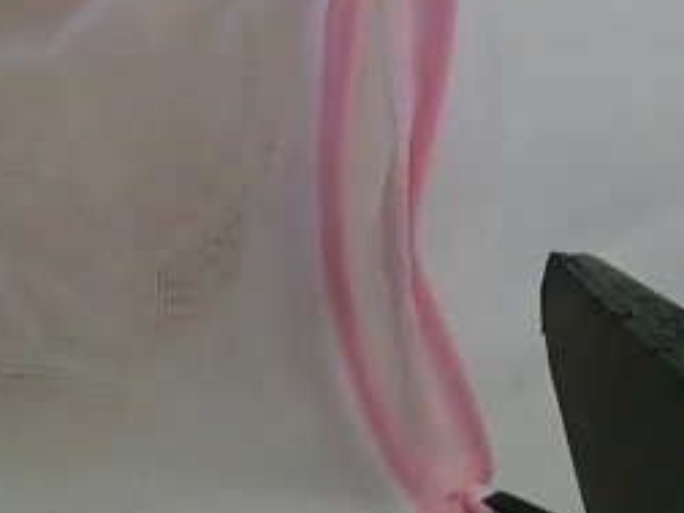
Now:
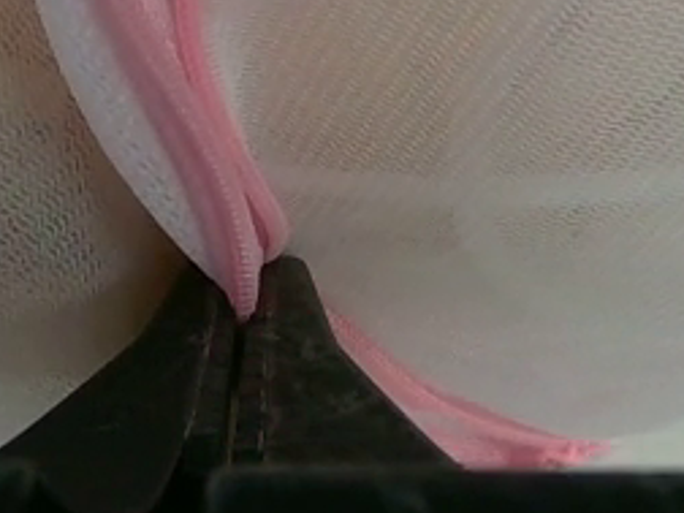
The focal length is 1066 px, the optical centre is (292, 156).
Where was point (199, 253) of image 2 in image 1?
moved
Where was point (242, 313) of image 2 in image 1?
on the gripper
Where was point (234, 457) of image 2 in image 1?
on the gripper
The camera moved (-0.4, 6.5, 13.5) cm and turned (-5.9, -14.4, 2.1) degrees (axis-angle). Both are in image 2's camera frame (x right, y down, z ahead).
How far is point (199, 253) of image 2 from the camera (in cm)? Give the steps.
Match in image 1: it moved, so can't triangulate
Estimated depth ~ 12.7 cm
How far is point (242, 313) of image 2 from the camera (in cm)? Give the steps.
Match in image 1: it moves with the camera, so can't triangulate
Estimated depth ~ 11.7 cm
